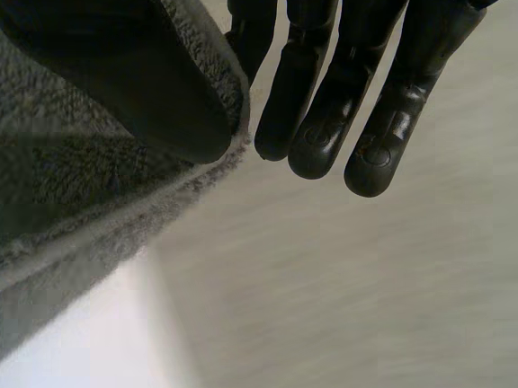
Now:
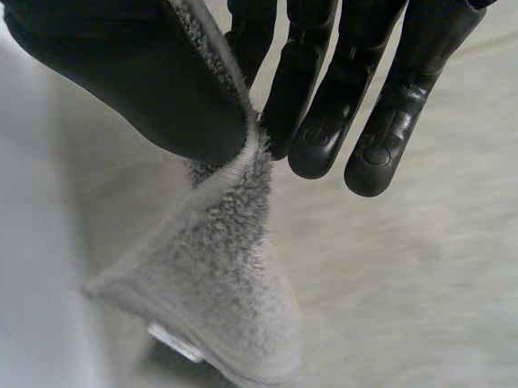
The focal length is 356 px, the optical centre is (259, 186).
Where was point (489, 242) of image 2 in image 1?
out of view
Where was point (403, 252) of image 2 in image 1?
[496, 178]
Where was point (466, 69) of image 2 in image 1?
out of view
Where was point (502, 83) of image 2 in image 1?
out of view
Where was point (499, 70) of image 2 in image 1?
out of view
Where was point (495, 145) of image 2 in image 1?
out of view
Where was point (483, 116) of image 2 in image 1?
out of view
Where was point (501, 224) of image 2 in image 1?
out of view
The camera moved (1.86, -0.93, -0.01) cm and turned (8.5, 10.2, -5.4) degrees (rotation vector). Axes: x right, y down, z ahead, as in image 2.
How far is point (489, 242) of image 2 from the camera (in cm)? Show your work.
Same point in image 1: out of view, so can't triangulate
Depth by eye: about 56.4 cm
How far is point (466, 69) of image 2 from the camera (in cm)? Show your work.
Same point in image 1: out of view, so can't triangulate
Depth by eye: about 61.6 cm
